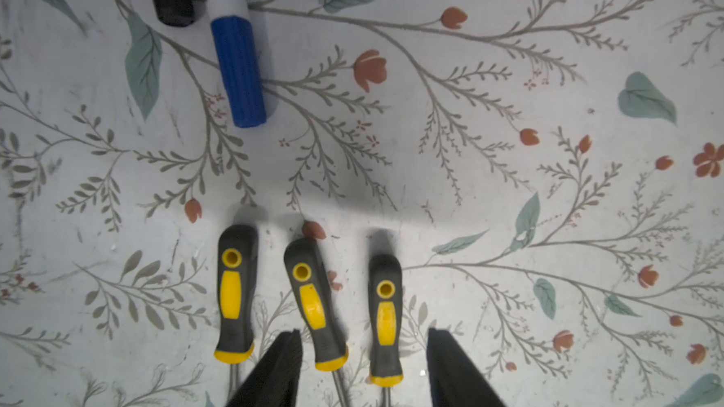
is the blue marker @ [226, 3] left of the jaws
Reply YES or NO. YES
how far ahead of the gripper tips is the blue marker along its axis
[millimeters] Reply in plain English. About 57 mm along the axis.
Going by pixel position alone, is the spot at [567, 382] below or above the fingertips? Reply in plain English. In the camera image, the spot at [567, 382] is below the fingertips.
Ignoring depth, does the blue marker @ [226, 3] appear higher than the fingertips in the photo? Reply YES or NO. YES.
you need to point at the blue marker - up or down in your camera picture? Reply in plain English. That's a move up.
